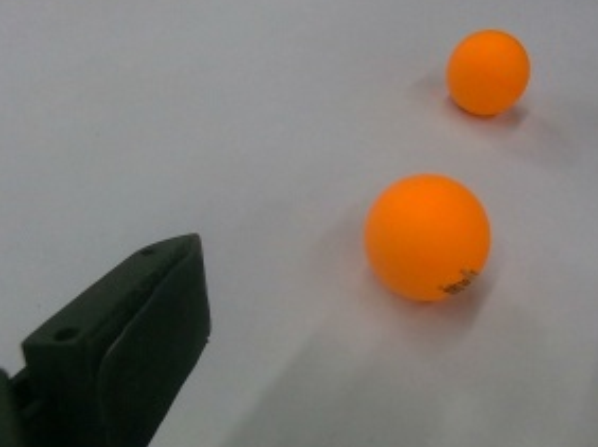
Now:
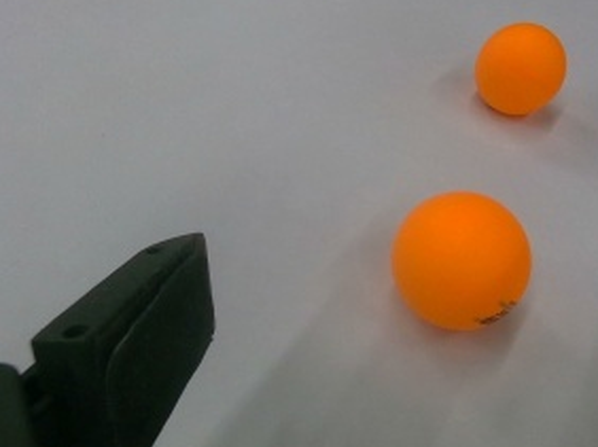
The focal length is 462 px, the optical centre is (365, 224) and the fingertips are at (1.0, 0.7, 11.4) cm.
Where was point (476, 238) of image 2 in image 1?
[440, 214]
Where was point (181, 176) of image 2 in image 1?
[172, 175]
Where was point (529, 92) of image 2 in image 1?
[496, 93]
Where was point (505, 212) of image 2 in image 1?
[466, 192]
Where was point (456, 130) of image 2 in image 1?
[430, 129]
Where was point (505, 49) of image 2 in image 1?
[473, 54]
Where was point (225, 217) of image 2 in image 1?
[214, 212]
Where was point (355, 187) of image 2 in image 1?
[334, 181]
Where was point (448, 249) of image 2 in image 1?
[413, 223]
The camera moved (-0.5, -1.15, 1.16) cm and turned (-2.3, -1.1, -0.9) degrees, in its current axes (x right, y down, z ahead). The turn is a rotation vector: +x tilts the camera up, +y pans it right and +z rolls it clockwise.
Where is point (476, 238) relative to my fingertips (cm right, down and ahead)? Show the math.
Match in image 1: (440, 214)
Lens distortion: small
Corrected for the turn = (440, 214) rotated by (2.3, 1.1, 0.9) degrees = (450, 197)
Parallax in y = 197 − 238 = -41 px
Pixels from centre = 197 − 224 = -27 px
Depth = (focal length × move down − pixels from centre × move ahead) / parallax = (462 × (-1.15) − (-27) × 1.16) / (-41) = (-531.3 − (-31.32)) / (-41) = -499.98 / (-41) = 12.2 cm
Right of the camera = (x − centre x) × depth / focal length = (476 − 365) × 12.2 / 462 = 2.9 cm
Down from the camera = (y − centre y) × depth / focal length = (238 − 224) × 12.2 / 462 = 0.4 cm
From the fingertips = (right, down, depth) − fingertips = (2.9, 0.4, 12.2) − (1.0, 0.7, 11.4) = (1.9, -0.3, 0.8) cm
Would the fingertips close on that exact spot? maybe
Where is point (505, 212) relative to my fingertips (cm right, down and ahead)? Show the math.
Match in image 1: (466, 192)
Lens distortion: small
Corrected for the turn = (466, 192) rotated by (2.3, 1.1, 0.9) degrees = (476, 175)
Parallax in y = 175 − 212 = -37 px
Pixels from centre = 175 − 224 = -49 px
Depth = (focal length × move down − pixels from centre × move ahead) / parallax = (462 × (-1.15) − (-49) × 1.16) / (-37) = (-531.3 − (-56.84)) / (-37) = -474.46 / (-37) = 12.8 cm
Right of the camera = (x − centre x) × depth / focal length = (505 − 365) × 12.8 / 462 = 3.9 cm
Down from the camera = (y − centre y) × depth / focal length = (212 − 224) × 12.8 / 462 = -0.3 cm
From the fingertips = (right, down, depth) − fingertips = (3.9, -0.3, 12.8) − (1.0, 0.7, 11.4) = (2.9, -1.0, 1.4) cm
Would the fingertips close on that exact spot? no
